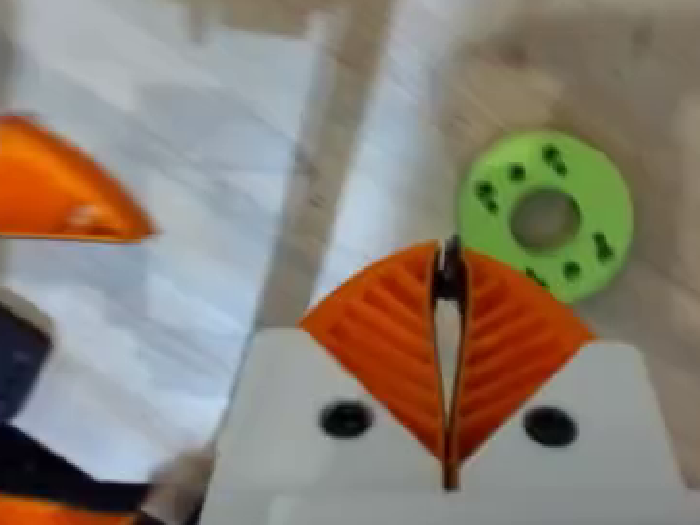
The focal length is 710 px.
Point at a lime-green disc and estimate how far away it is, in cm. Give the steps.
Pixel: (540, 161)
Endpoints: (472, 164), (625, 251)
Apparent size = √((625 - 472)² + (251 - 164)²) = 176 px
Physical size ≈ 9.0 cm
Distance from the camera = focal length · physical size / apparent size = 710 · 9.0 / 176 = 36.3 cm
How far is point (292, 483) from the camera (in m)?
0.10
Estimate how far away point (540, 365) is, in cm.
13.5
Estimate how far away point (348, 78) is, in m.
0.37
